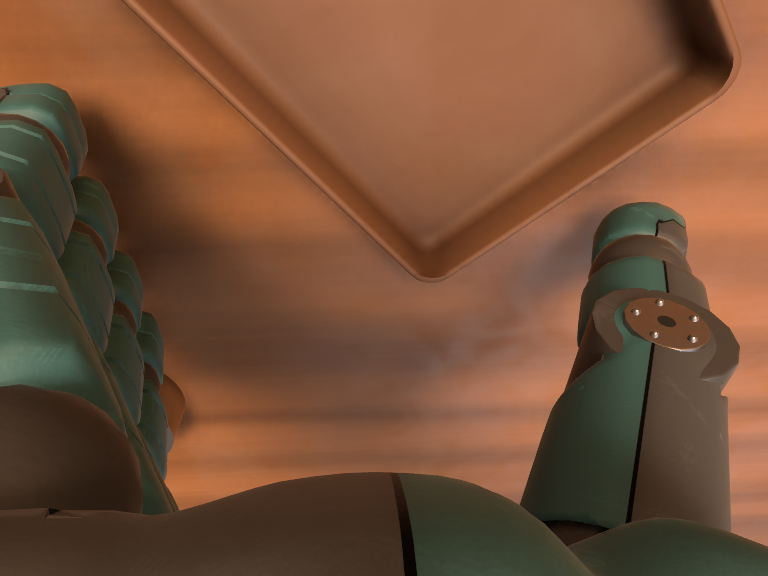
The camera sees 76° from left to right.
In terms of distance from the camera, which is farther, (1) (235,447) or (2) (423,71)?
(1) (235,447)

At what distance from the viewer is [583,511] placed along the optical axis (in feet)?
0.261

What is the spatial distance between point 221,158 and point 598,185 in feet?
0.472

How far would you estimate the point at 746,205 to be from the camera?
0.656ft

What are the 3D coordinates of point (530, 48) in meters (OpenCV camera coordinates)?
(0.047, -0.077, 0.157)

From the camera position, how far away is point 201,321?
228mm

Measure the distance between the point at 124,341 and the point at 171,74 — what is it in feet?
0.288

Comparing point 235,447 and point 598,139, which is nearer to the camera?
point 598,139

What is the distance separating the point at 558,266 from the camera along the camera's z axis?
21.6 cm

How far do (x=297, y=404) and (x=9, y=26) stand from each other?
0.648 ft

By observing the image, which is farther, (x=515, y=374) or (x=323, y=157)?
(x=515, y=374)

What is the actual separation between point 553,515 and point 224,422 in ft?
0.751

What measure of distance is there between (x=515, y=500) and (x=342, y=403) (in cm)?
16.0

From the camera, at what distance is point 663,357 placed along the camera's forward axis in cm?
10.4

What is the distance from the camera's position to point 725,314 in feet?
0.780

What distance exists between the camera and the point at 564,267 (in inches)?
8.51

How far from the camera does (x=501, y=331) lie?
9.41 inches

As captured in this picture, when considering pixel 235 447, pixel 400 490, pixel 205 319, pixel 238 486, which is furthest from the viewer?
pixel 238 486

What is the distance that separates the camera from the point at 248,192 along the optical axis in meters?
0.188

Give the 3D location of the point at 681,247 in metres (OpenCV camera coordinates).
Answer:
(0.093, -0.013, 0.153)

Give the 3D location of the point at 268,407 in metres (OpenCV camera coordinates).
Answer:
(-0.063, 0.065, 0.268)

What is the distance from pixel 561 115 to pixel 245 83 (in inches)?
4.20

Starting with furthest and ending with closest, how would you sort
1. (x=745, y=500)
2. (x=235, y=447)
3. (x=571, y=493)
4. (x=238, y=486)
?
1. (x=745, y=500)
2. (x=238, y=486)
3. (x=235, y=447)
4. (x=571, y=493)
